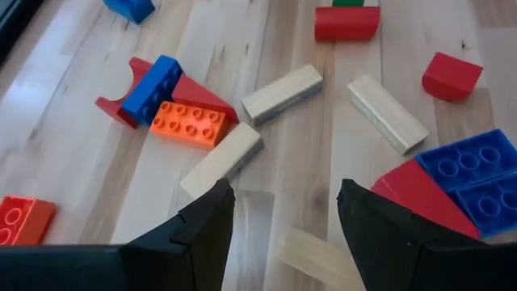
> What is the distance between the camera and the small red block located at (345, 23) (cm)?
25.4 cm
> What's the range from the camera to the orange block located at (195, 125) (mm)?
228 mm
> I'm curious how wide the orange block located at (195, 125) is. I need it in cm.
3.2 cm
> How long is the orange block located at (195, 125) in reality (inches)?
2.6 in
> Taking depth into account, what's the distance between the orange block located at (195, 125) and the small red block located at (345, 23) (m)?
0.175 m
